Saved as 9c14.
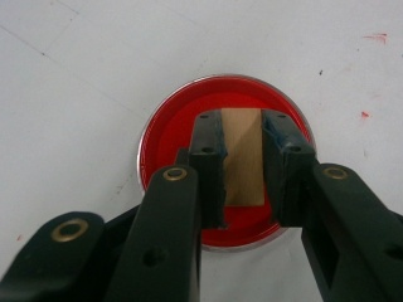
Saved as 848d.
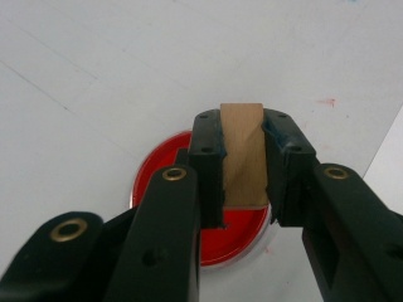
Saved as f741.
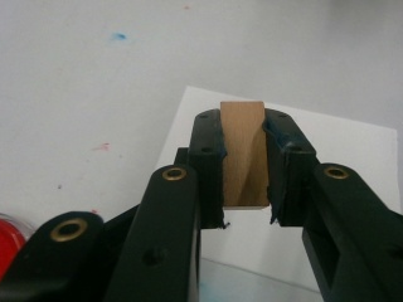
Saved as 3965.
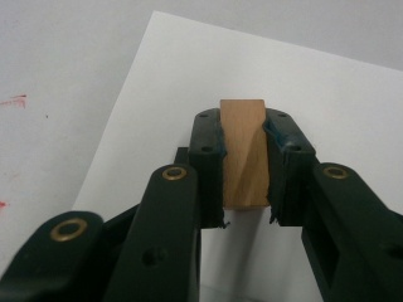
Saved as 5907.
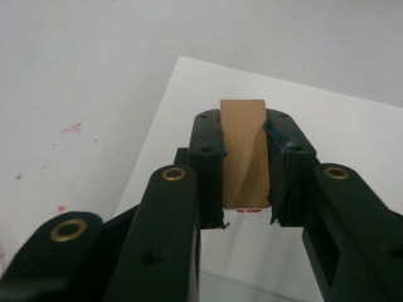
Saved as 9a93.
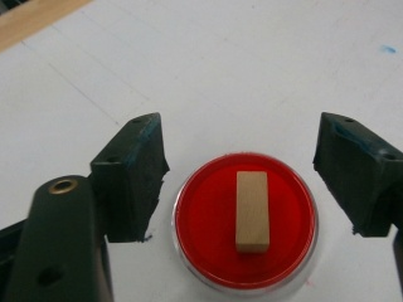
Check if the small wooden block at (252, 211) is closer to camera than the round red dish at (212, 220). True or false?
true
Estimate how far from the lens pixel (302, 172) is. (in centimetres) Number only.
16.9
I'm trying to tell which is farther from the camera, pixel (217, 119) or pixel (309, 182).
pixel (217, 119)
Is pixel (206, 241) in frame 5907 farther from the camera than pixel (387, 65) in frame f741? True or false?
false
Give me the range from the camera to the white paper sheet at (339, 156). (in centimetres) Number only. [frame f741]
16.2
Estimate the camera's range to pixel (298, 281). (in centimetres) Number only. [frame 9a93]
13.9
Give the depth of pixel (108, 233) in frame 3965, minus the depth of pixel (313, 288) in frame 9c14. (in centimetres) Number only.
-4.8
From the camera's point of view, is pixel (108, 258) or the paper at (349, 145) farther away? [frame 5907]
paper at (349, 145)
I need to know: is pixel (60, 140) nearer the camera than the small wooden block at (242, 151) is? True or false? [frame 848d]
false
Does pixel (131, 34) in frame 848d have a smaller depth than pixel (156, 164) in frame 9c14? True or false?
false
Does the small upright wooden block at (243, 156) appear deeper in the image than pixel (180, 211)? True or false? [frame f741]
true
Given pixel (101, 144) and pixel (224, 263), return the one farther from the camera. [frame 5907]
pixel (101, 144)
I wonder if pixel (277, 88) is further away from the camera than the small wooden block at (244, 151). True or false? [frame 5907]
true
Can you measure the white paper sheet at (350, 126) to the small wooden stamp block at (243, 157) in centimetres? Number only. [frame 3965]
5.0
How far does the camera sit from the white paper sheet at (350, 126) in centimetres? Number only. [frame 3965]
10.8
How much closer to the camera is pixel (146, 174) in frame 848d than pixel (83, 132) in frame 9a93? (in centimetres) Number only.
5.1
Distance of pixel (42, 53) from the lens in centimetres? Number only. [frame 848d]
22.0
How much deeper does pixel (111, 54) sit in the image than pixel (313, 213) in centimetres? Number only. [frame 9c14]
7.5
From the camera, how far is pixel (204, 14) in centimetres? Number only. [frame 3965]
12.6
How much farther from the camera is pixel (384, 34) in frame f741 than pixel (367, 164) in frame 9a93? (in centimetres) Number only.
11.1
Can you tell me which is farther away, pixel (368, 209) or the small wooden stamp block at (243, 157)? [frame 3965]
small wooden stamp block at (243, 157)
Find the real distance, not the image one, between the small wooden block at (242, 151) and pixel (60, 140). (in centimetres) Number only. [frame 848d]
14.0
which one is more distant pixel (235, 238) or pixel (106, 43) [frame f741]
pixel (106, 43)
